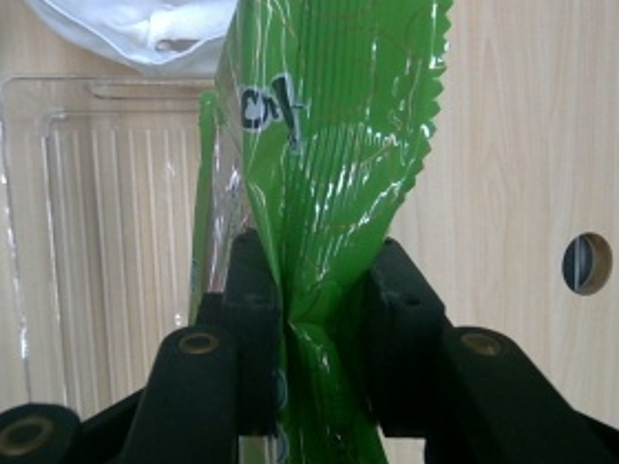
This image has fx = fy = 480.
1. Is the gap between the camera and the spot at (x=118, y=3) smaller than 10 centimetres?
no
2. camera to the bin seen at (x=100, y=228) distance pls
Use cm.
27.6 centimetres
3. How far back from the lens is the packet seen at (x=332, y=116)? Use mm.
78 millimetres
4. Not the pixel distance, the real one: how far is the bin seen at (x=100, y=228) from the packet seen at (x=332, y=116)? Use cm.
23.6 centimetres
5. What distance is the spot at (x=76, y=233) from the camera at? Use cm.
27.2 centimetres
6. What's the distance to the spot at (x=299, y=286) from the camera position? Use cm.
8.1 centimetres
